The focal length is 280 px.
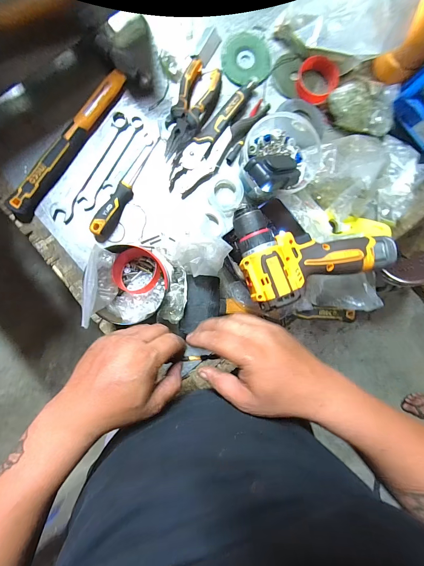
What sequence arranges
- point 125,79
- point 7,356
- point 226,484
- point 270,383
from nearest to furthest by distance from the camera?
point 226,484, point 270,383, point 125,79, point 7,356

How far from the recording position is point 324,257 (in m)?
0.371

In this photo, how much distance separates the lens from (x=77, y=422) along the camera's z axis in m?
0.240

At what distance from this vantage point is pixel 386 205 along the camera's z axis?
49.6cm

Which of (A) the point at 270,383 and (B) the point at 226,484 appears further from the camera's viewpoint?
(A) the point at 270,383

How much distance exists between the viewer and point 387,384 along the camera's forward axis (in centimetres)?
139.7

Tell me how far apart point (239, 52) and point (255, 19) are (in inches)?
2.76

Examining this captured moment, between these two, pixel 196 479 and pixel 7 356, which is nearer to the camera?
pixel 196 479

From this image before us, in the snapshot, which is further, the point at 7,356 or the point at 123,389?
the point at 7,356

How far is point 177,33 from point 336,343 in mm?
1310

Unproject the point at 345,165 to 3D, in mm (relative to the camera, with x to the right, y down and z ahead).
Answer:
(224, -197, 463)

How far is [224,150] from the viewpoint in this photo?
0.471 metres

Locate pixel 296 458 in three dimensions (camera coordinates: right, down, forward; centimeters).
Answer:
(7.0, 14.5, 22.8)

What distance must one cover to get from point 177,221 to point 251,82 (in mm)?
262

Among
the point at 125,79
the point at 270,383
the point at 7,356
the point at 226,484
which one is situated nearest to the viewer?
the point at 226,484

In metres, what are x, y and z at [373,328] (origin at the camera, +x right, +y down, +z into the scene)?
(0.801, 0.225, 1.373)

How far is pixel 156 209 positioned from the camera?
480mm

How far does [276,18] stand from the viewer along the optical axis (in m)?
0.483

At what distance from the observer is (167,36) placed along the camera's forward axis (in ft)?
1.557

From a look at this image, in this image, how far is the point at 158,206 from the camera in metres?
0.480

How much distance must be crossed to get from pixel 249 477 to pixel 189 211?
389 mm

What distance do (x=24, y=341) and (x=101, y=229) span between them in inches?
39.28

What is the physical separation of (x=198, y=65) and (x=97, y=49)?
161mm
